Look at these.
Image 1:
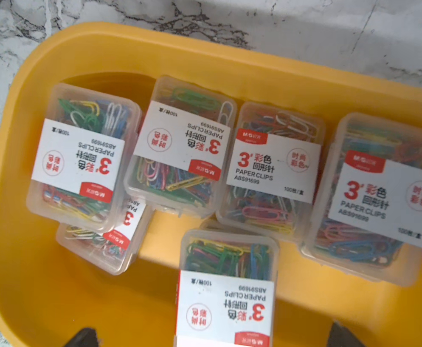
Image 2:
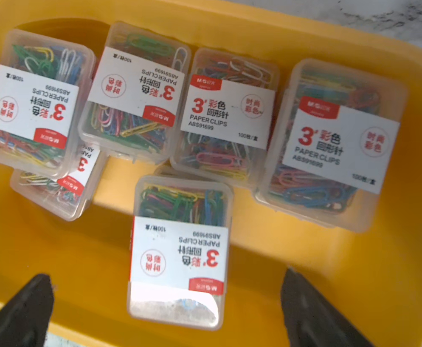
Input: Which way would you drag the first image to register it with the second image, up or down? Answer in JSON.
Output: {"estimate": "up"}
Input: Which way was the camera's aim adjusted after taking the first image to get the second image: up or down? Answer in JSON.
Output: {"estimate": "down"}
